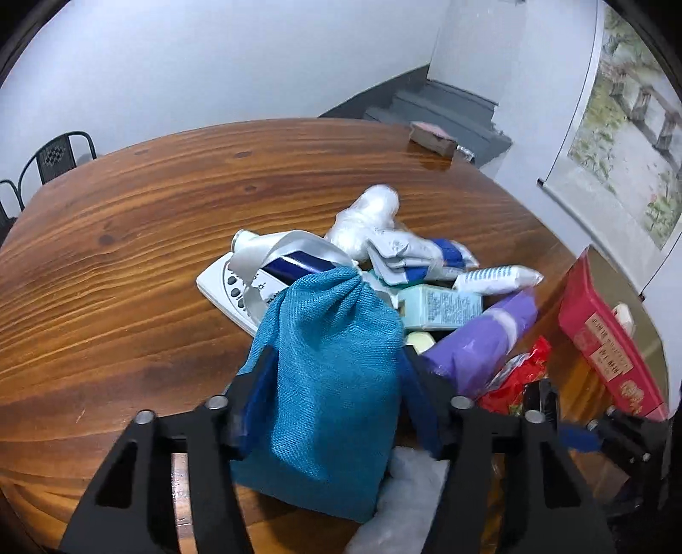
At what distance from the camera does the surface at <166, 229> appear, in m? 0.207
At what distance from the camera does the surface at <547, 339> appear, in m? 0.189
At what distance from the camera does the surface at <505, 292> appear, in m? 0.158
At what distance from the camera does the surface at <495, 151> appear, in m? 1.082
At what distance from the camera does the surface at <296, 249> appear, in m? 0.122
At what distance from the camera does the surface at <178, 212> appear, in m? 0.226
